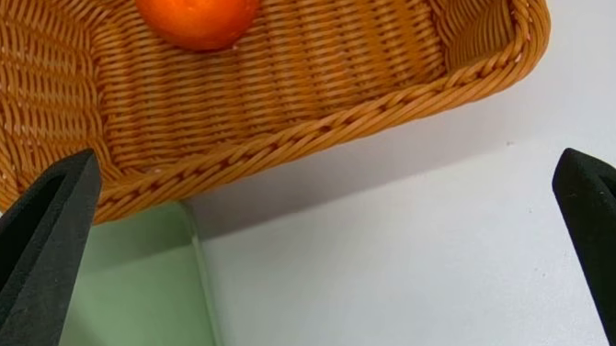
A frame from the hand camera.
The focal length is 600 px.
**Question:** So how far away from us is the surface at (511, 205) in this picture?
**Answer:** Around 349 millimeters.

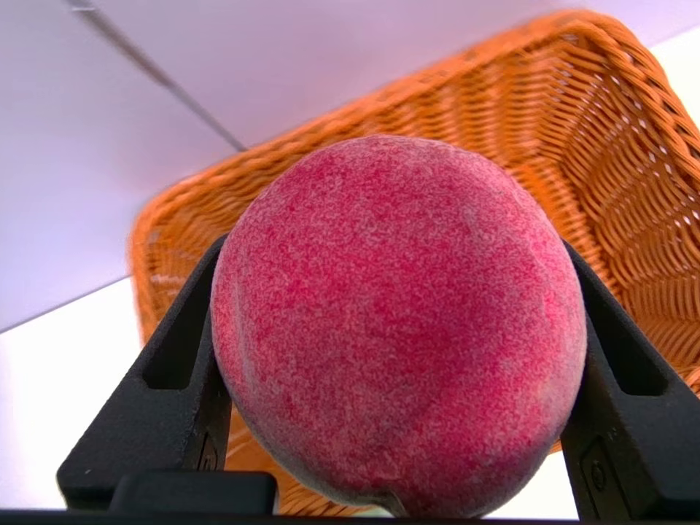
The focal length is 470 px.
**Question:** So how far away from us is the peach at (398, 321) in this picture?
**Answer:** Around 70 millimeters.

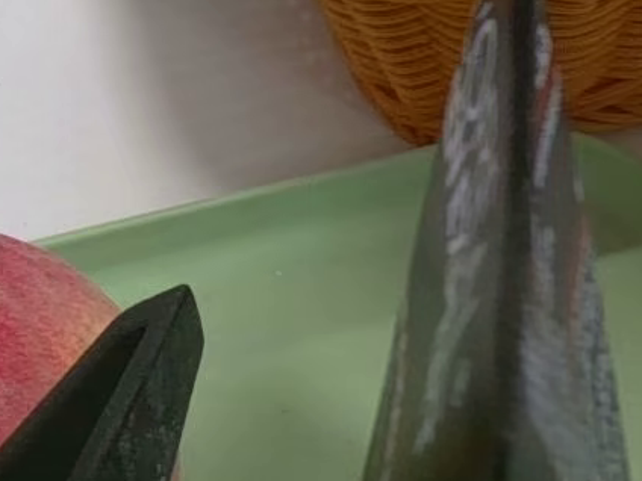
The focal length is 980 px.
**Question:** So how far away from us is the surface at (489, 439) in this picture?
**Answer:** Around 69 millimeters.

